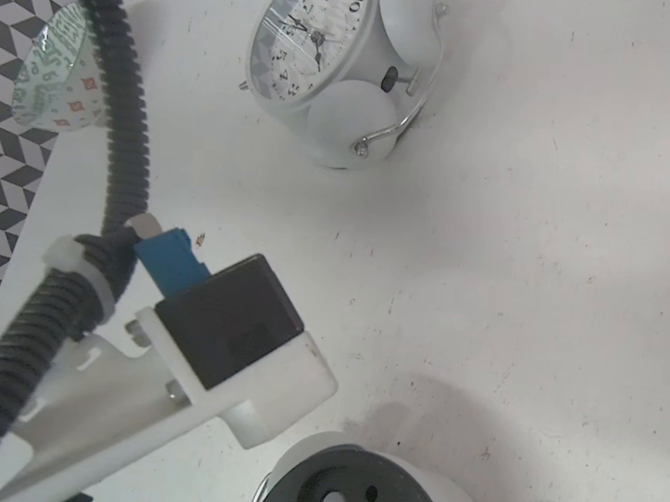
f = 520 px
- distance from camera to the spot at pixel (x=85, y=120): 22.0 inches
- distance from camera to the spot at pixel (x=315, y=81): 12.5 inches
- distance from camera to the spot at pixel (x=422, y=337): 10.4 inches
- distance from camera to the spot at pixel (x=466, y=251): 10.4 inches
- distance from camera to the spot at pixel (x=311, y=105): 11.9 inches
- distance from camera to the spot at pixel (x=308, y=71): 12.8 inches
